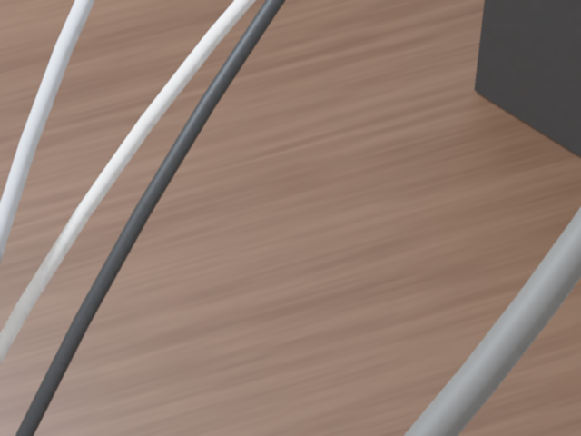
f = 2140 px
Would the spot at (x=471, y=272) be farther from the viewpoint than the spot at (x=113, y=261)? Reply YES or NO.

YES

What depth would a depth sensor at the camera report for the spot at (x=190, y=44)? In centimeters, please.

Roughly 87.1 cm

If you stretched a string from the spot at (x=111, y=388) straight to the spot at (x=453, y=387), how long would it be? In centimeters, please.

Roughly 21.5 cm

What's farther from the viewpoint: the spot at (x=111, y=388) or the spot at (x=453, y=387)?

The spot at (x=111, y=388)

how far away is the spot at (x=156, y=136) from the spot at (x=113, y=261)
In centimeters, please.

Roughly 34.1 cm

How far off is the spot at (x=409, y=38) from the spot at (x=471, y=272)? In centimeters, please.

Roughly 11.3 cm

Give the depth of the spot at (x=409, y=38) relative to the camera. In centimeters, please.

Roughly 87.2 cm

